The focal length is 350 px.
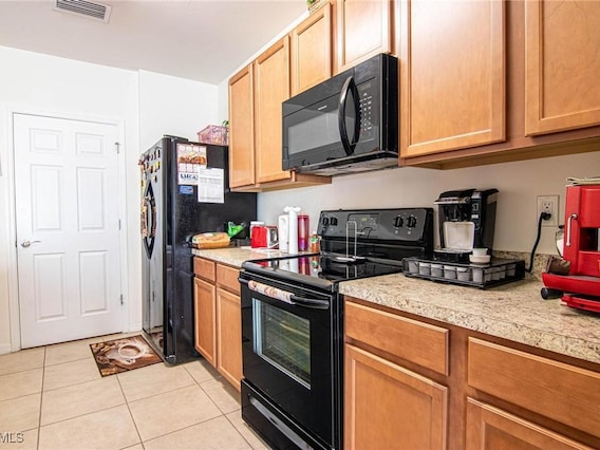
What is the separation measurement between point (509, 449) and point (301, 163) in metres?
1.45

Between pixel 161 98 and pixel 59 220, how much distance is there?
147 centimetres

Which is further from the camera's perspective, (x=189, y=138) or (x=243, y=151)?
(x=189, y=138)

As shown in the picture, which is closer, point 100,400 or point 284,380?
point 284,380

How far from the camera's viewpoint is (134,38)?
270 centimetres

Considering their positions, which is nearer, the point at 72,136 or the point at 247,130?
the point at 247,130

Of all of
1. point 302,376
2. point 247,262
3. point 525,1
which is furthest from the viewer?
point 247,262

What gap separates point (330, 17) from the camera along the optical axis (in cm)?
177

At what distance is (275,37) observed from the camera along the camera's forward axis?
279 centimetres

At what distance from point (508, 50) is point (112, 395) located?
2.68m

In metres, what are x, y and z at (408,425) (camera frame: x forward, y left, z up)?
(1.08, -0.33, -0.60)

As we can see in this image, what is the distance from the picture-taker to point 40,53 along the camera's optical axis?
2.95m

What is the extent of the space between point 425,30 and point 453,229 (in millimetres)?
791

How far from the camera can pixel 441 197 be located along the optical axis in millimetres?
1529

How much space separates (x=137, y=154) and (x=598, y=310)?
3.51m

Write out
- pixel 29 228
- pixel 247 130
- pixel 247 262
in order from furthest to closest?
pixel 29 228 > pixel 247 130 > pixel 247 262

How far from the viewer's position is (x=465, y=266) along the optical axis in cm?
118

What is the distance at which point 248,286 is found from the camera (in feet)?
5.80

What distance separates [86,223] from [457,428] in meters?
3.32

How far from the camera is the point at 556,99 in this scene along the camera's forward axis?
1.04 meters

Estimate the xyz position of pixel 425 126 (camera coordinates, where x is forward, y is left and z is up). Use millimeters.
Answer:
(1384, -481, 380)

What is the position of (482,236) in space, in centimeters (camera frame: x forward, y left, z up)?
(141, -71, -4)

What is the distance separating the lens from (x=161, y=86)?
343cm
